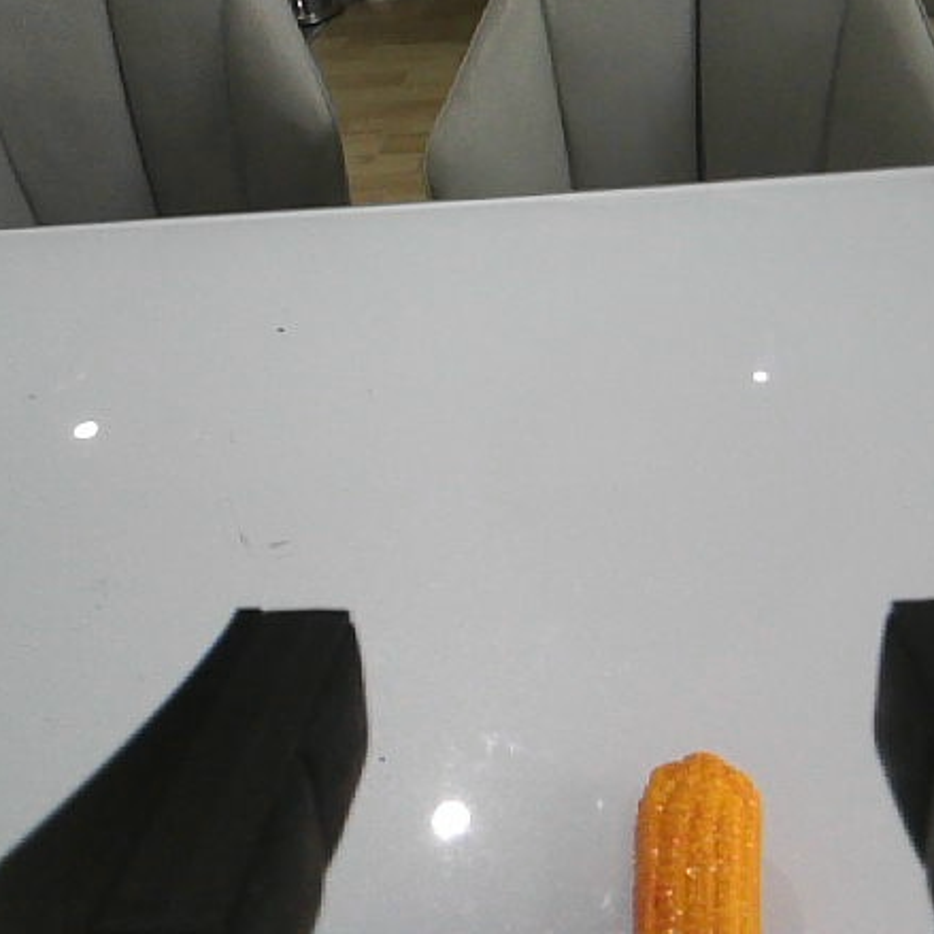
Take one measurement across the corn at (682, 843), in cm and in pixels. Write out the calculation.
True span ≈ 4.3 cm
Endpoints: (637, 843), (760, 843)
Span in the image = 760 − 637 = 123 px
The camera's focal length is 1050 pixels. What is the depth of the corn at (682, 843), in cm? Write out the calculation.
Depth = focal length × true span / span in the image = 1050 × 4.3 / 123 = 36.7 cm
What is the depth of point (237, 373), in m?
0.700
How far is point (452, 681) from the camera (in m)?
0.483
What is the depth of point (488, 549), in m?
0.546
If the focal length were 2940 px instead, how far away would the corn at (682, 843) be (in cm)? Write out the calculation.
Depth = focal length × true span / span in the image = 2940 × 4.3 / 123 = 102.8 cm
